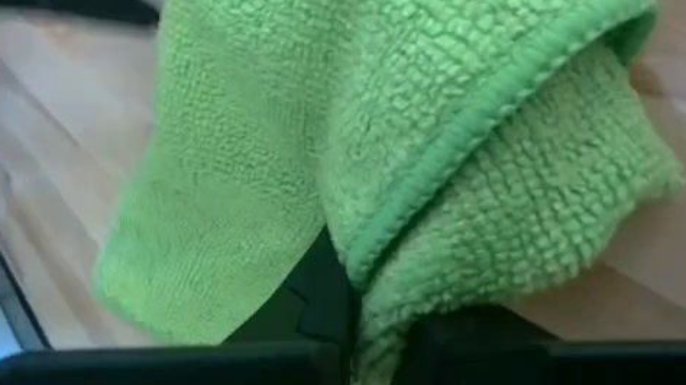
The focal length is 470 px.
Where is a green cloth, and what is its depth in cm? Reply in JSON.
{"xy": [403, 39], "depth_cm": 8.1}
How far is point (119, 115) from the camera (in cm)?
22.0
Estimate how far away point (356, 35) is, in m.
0.090
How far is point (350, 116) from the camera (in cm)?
8.9
